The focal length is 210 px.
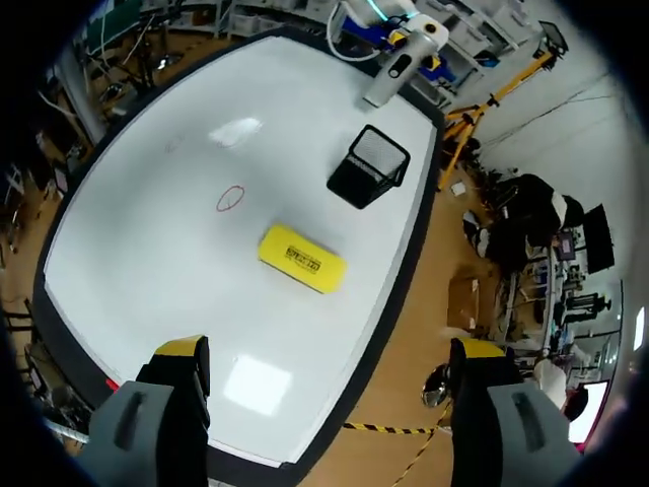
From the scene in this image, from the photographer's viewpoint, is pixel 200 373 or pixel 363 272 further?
pixel 363 272

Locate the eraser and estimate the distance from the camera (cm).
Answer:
(301, 259), 26.3 cm

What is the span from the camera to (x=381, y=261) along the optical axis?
33.2 centimetres

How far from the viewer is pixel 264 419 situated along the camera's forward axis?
0.722 ft

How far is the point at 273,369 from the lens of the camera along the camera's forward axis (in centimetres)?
24.4

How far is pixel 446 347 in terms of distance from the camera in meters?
1.33

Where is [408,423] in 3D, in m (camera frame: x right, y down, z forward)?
(0.577, 1.290, 1.100)

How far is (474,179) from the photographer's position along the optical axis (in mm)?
1923

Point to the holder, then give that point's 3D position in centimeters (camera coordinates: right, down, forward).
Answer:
[367, 165], at (4.5, -9.8, 24.0)

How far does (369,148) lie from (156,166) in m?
0.34

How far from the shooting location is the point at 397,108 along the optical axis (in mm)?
459

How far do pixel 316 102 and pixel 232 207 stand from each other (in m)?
0.28

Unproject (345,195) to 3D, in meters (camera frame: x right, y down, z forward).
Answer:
(0.024, -0.082, 0.326)

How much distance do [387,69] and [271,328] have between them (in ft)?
1.48

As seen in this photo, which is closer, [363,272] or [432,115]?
[363,272]

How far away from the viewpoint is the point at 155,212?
0.747ft

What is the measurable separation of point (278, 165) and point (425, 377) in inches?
62.74

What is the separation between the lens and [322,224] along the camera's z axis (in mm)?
311
